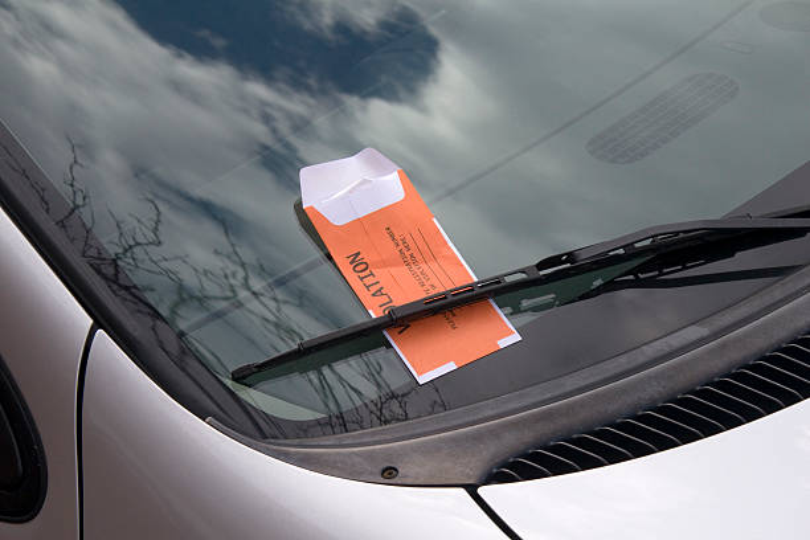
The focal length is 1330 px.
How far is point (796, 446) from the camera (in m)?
0.90
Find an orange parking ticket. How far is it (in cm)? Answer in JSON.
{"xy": [399, 260], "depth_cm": 97.6}
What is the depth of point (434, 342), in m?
0.93
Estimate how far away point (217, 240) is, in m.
0.96
